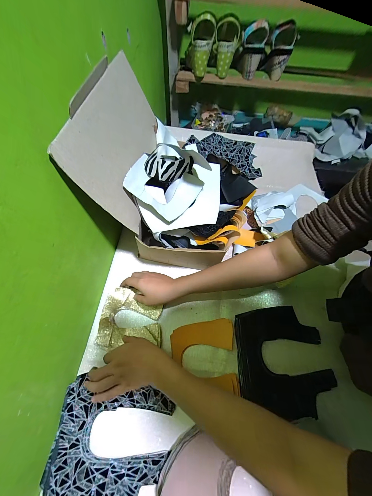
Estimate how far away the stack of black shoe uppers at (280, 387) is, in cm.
37.9
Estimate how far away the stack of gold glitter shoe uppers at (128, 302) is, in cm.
39.3
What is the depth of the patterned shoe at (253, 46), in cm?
63.7
